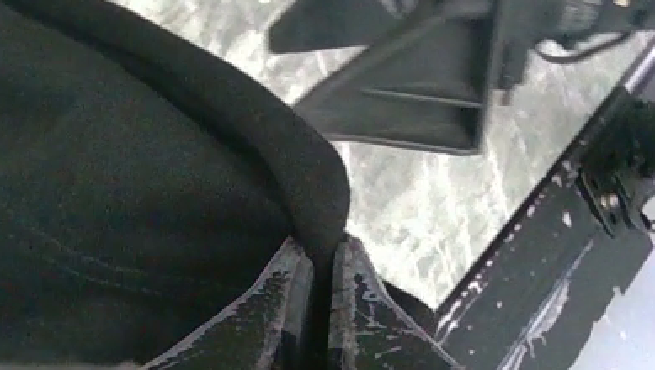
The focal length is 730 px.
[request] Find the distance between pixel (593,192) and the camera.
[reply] 568 millimetres.
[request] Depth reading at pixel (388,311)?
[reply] 101 millimetres from the camera.
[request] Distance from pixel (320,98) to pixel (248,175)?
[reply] Close to 130 millimetres.
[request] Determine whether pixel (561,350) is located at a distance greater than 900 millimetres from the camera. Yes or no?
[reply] No.
